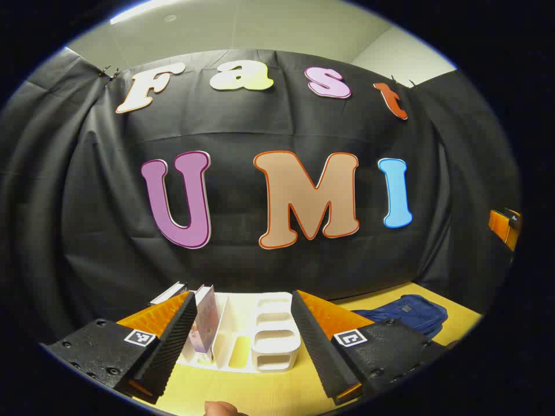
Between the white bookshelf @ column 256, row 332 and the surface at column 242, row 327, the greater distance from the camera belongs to the surface at column 242, row 327.
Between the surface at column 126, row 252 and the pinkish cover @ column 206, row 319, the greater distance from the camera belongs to the surface at column 126, row 252.
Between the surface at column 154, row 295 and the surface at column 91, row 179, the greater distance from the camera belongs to the surface at column 154, row 295.
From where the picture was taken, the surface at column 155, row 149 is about 0.473 meters away.
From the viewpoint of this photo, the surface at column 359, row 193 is 0.571 meters away.
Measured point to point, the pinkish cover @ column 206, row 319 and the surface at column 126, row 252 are 0.414 meters apart.
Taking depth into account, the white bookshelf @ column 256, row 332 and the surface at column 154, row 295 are 0.487 meters apart.
